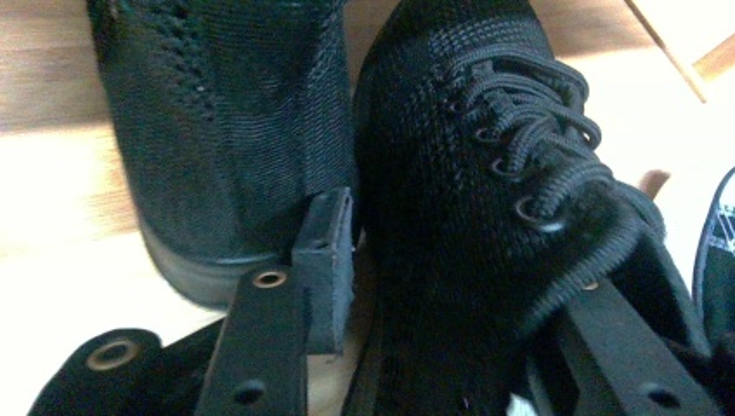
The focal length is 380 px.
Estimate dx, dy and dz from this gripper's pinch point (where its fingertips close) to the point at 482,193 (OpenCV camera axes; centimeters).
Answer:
(1.7, -1.1, -2.6)

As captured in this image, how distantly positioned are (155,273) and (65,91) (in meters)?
0.099

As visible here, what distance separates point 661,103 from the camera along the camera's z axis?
266 millimetres

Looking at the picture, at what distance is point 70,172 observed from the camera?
15.8 cm

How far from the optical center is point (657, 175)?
24.0cm

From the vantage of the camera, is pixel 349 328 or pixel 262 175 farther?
pixel 349 328

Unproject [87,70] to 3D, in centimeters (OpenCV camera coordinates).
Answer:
(-13.4, -6.6, 17.8)

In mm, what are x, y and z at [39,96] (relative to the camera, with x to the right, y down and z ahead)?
(-148, -51, 168)

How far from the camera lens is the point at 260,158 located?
0.311 feet

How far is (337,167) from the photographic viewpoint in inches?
3.80

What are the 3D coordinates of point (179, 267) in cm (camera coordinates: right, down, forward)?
(-5.9, 1.9, 11.7)

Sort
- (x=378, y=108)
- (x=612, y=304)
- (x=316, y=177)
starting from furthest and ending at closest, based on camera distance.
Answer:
(x=378, y=108) > (x=316, y=177) > (x=612, y=304)

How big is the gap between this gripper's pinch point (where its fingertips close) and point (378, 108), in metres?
0.045

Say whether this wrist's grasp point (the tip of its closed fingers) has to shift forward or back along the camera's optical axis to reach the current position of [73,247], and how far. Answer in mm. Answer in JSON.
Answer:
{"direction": "forward", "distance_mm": 32}

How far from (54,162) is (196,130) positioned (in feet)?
0.386

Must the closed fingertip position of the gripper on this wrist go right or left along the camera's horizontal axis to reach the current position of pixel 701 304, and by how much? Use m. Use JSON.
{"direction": "right", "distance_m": 0.139}

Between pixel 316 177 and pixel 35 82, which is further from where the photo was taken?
pixel 35 82

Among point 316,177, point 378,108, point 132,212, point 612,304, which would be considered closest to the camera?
point 612,304

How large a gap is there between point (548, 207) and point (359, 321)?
0.108 meters

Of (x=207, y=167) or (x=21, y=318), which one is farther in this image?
(x=21, y=318)

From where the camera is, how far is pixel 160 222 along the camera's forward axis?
10.9cm

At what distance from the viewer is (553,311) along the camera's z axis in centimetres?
6.7

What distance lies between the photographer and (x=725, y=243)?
177mm

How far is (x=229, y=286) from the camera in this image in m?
0.100

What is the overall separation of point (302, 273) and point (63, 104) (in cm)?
16.5

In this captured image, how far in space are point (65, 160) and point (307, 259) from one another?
0.145m

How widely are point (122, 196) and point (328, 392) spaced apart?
11.9 cm
